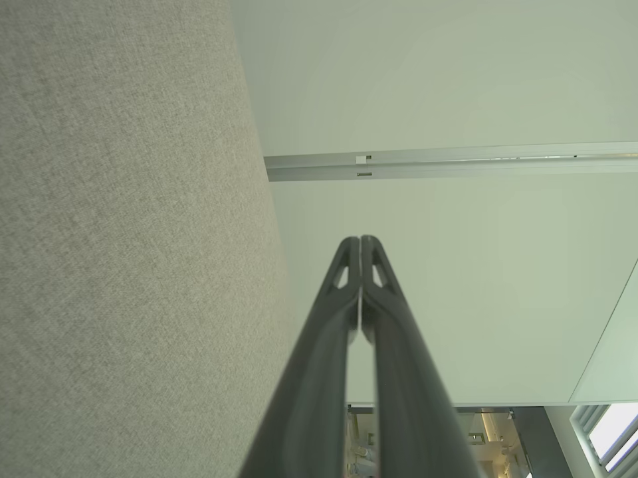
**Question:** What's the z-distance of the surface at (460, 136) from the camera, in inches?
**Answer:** Around 26.5 inches.

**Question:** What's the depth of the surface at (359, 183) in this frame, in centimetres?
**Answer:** Around 78.0 centimetres.

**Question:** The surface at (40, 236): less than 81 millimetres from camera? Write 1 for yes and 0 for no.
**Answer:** 0

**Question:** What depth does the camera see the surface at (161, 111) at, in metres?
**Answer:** Around 0.223 metres.

